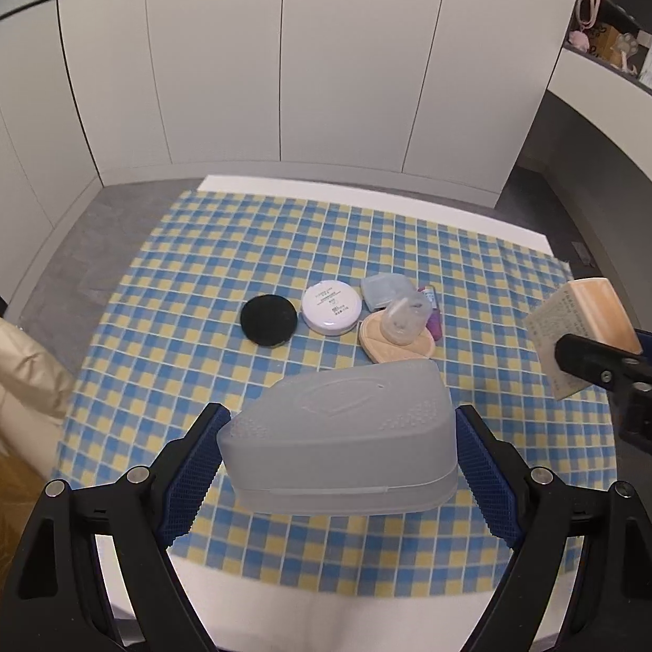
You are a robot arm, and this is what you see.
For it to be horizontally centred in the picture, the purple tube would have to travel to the left.
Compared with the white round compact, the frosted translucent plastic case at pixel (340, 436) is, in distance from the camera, closer.
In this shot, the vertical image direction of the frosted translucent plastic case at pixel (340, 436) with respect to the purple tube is down.
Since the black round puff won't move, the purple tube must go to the left in the image to meet it.
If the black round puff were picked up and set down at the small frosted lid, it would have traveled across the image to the right.
